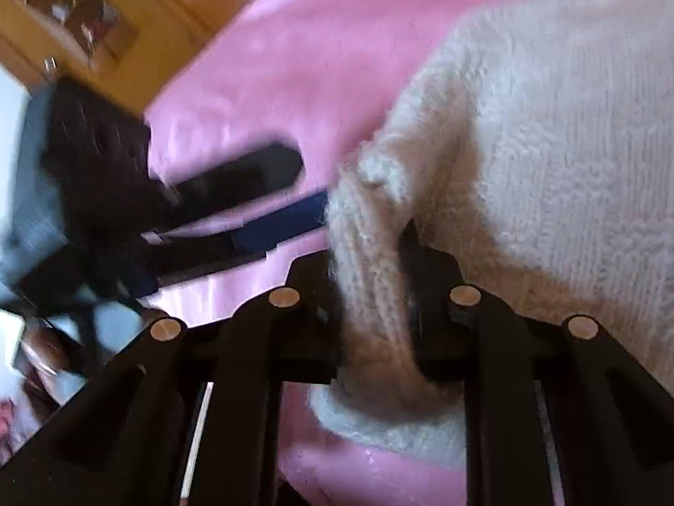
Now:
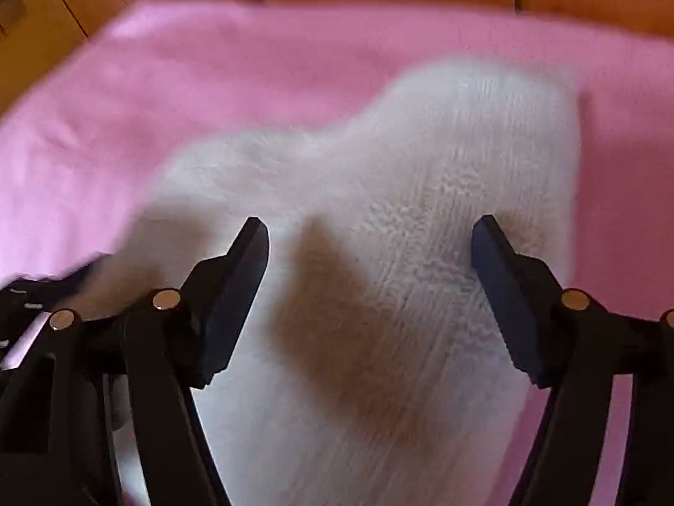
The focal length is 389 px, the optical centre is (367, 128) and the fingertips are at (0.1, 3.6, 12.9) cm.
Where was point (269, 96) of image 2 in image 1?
[431, 23]
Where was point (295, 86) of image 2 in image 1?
[453, 10]
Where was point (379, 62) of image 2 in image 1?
out of view
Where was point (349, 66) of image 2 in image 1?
out of view
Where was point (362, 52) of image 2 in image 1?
out of view
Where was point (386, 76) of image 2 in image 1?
out of view
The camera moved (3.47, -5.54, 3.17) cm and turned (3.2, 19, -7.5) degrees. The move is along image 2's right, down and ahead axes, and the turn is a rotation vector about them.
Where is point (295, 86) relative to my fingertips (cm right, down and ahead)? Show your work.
Same point in image 1: (453, 10)
Lens distortion: too large to triangulate
Depth ≈ 36.2 cm
Right of the camera ≈ -6.9 cm
Down from the camera ≈ -3.9 cm
From the fingertips = (right, down, depth) − fingertips = (-6.9, -3.9, 36.2) − (0.1, 3.6, 12.9) = (-7.0, -7.5, 23.3) cm
Between the fingers? no
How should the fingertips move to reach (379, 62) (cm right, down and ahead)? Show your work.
Same point in image 1: out of view, so can't triangulate
Depth ≈ 35.9 cm
Right of the camera = (x − centre x) × depth ÷ focal length = (379 − 367) × 35.9 ÷ 389 = 1.1 cm
Down from the camera = (y − centre y) × depth ÷ focal length = (62 − 128) × 35.9 ÷ 389 = -6.1 cm
From the fingertips = (right, down, depth) − fingertips = (1.1, -6.1, 35.9) − (0.1, 3.6, 12.9) = (1.0, -9.7, 23.0) cm
Between the fingers? no
